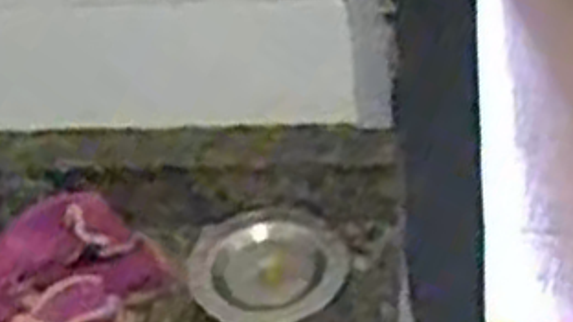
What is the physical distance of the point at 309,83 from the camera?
74.4cm

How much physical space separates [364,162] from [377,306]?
0.263 ft

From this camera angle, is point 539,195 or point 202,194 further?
point 539,195

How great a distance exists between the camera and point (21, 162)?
29.96 inches

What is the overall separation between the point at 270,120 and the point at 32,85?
13.3cm

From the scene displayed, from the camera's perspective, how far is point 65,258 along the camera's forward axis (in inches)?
28.60

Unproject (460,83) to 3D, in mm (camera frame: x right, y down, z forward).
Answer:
(130, -57, 998)

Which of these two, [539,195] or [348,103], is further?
[539,195]

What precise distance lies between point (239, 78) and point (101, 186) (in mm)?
95

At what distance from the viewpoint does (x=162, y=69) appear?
2.457ft

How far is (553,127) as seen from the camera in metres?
1.970

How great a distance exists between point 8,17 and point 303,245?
0.201 metres

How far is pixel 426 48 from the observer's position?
98.3 cm

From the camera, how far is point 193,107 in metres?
0.766

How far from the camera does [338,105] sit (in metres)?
0.751

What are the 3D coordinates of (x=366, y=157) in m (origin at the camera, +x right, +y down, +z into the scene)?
(0.045, -0.002, 0.753)

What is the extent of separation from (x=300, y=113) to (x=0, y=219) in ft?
0.566

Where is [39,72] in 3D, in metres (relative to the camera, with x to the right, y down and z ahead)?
(-0.136, -0.049, 0.756)

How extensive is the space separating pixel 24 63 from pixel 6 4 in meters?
0.039

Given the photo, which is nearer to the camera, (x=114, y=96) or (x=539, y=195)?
(x=114, y=96)

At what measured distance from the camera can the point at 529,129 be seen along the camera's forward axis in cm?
192.4
